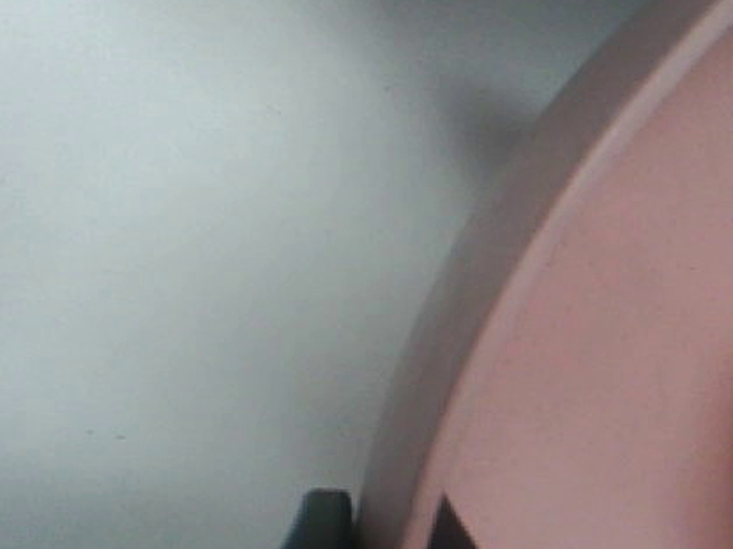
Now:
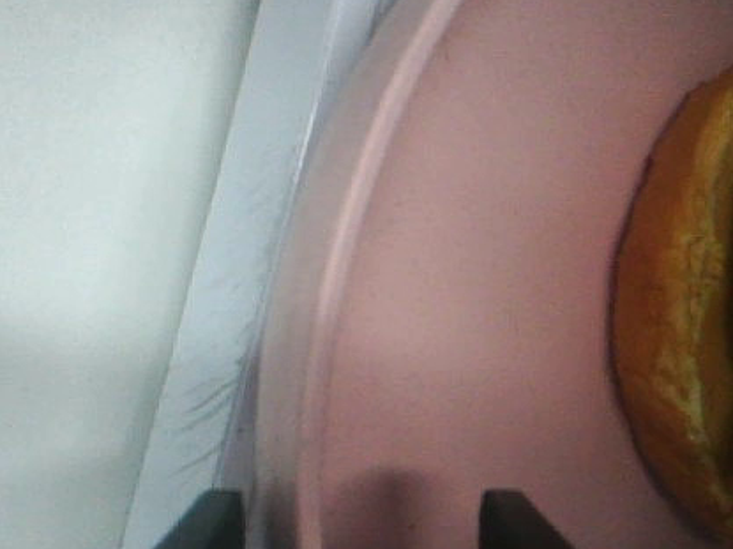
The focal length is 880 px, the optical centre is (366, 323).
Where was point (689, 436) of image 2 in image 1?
moved
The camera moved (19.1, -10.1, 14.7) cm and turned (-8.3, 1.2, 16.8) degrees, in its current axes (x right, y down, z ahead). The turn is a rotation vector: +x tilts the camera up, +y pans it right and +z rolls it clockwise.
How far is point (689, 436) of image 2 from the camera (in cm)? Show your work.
Same point in image 1: it moved, so can't triangulate
Depth ≈ 16.7 cm
